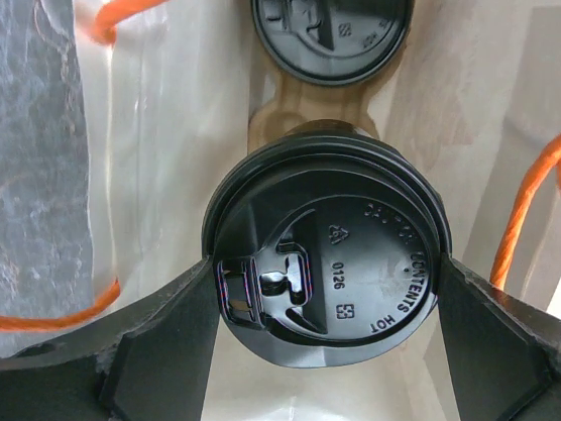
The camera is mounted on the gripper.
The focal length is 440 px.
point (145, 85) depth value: 311 mm
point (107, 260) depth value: 352 mm
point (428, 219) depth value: 137 mm
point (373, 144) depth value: 137 mm
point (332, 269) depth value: 143 mm
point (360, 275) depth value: 143 mm
